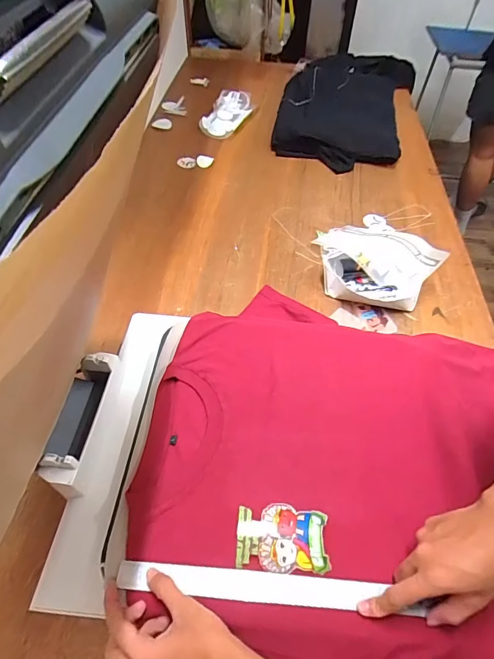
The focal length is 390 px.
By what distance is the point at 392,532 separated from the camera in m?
0.445

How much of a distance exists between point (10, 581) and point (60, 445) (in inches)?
6.91

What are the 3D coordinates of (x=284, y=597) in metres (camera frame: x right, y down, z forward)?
(0.040, 0.283, 0.407)

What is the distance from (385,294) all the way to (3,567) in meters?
0.771

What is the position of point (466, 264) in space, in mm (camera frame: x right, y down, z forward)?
(512, -151, 899)

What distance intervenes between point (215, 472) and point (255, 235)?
593mm

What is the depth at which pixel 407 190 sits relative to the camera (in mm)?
1105

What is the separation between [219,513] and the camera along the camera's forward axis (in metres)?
0.449

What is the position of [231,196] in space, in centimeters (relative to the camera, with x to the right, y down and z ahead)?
(-4.0, -33.1, 95.7)

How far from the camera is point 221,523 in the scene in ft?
1.455

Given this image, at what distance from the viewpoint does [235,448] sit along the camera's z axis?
49.9 cm

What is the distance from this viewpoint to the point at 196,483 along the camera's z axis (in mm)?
465

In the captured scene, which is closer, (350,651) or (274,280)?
(350,651)

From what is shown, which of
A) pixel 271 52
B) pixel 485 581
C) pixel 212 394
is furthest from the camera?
pixel 271 52

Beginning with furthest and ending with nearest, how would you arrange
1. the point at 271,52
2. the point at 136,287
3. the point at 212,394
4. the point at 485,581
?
the point at 271,52 > the point at 136,287 > the point at 212,394 > the point at 485,581

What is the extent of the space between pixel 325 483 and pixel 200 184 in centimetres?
85.8

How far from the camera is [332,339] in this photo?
2.001ft

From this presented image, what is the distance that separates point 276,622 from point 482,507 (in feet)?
0.784

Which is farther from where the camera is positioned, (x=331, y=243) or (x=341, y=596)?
(x=331, y=243)

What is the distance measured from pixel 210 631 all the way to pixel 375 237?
0.770 m

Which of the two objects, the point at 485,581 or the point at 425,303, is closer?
the point at 485,581

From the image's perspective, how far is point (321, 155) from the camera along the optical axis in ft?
3.701

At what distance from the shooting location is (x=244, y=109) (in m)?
1.293
